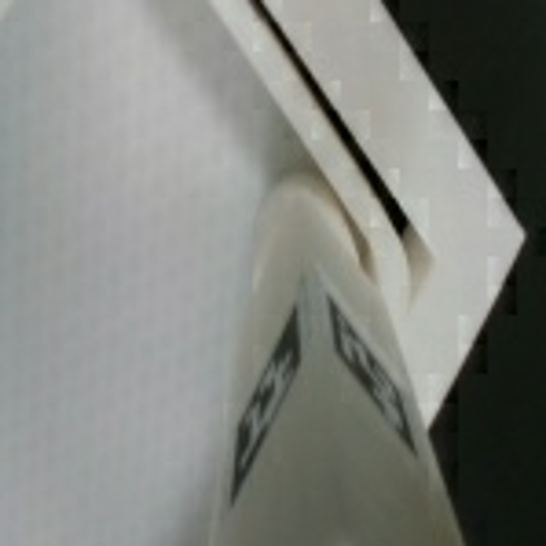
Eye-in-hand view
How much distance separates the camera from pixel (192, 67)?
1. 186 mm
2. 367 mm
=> 1
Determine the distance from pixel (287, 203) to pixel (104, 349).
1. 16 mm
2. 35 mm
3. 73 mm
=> 3
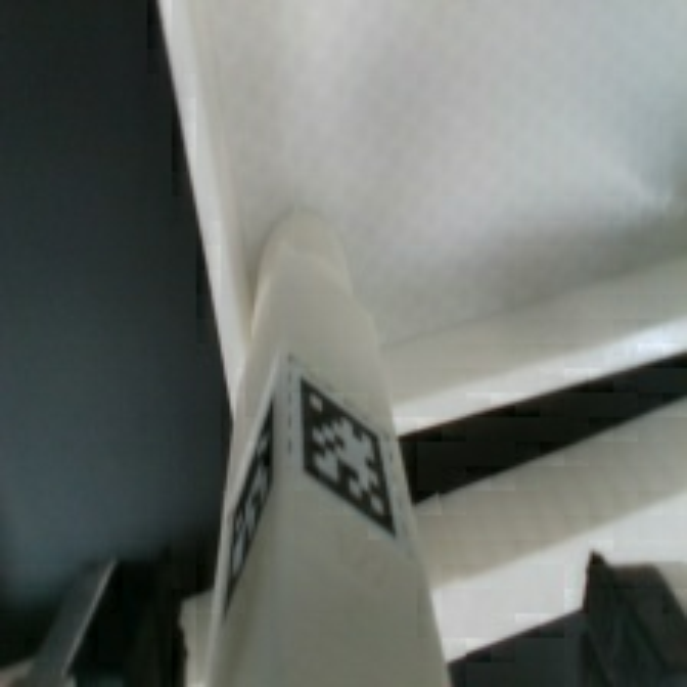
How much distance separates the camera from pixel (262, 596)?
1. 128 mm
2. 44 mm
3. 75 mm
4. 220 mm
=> 3
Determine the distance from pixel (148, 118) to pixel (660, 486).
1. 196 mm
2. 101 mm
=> 1
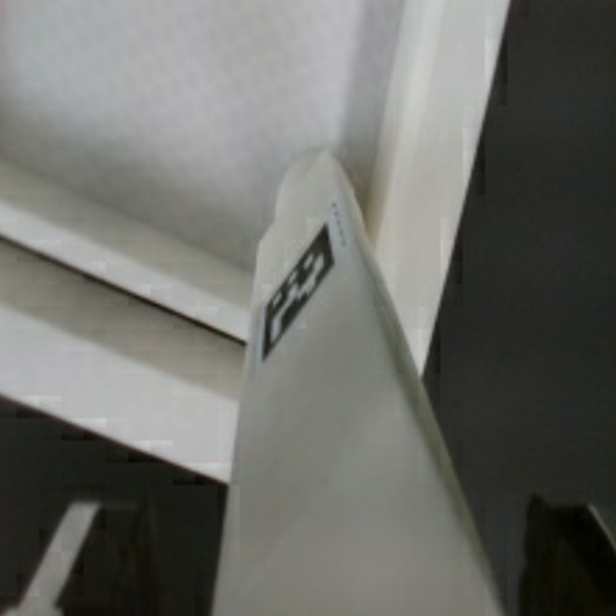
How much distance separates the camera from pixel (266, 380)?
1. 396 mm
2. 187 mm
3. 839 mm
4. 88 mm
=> 4
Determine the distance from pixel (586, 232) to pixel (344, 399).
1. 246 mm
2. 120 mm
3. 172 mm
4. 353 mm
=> 3
